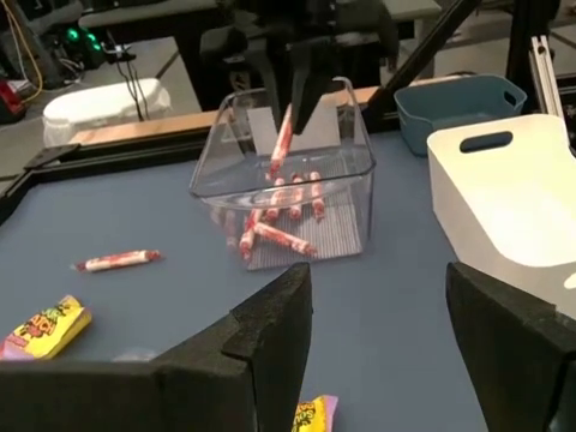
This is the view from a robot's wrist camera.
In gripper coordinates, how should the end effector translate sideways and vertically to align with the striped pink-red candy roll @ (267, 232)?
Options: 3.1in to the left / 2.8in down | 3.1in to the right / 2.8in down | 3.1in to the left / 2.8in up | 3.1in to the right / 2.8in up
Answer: 3.1in to the left / 2.8in down
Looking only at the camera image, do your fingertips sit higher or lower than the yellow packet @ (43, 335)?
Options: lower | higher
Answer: higher
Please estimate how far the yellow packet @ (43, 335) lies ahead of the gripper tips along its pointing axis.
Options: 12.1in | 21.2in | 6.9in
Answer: 6.9in
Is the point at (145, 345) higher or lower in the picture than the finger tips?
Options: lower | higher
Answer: lower
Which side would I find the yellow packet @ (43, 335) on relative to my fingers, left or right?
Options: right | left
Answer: left
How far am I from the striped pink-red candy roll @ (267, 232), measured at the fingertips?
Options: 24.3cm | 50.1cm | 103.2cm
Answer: 24.3cm
